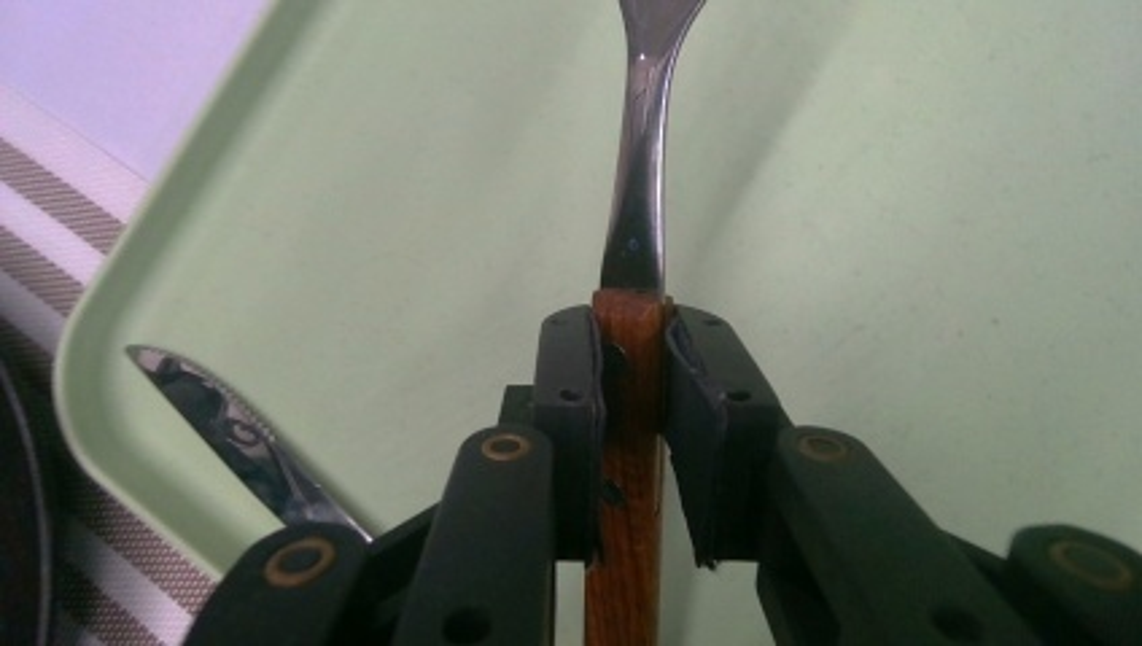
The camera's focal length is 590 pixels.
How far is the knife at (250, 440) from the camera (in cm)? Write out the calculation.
Real size ≈ 1.7 cm
Opposite edges: (225, 464), (269, 424)
Size in pixels = √((269 − 225)² + (464 − 424)²) = 59 px
Depth = focal length × real size ÷ size in pixels = 590 × 1.7 ÷ 59 = 17.0 cm
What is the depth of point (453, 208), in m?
0.159
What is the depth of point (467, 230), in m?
0.158
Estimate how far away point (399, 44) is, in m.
0.165
